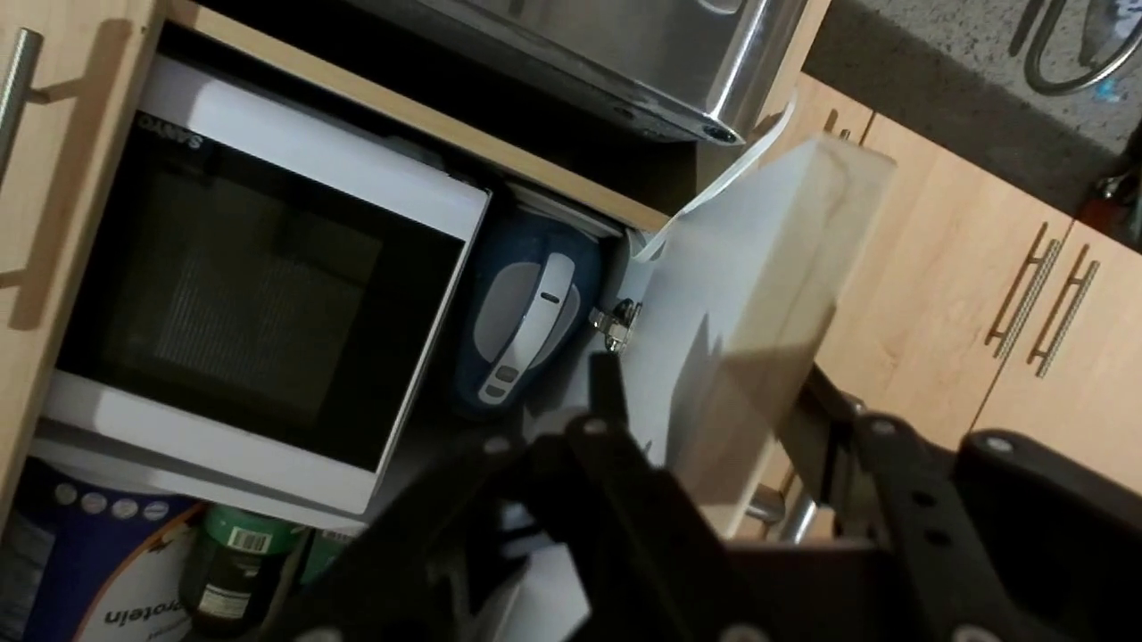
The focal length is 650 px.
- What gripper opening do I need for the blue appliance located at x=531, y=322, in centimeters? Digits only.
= 10
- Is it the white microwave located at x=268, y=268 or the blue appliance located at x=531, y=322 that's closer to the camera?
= white microwave
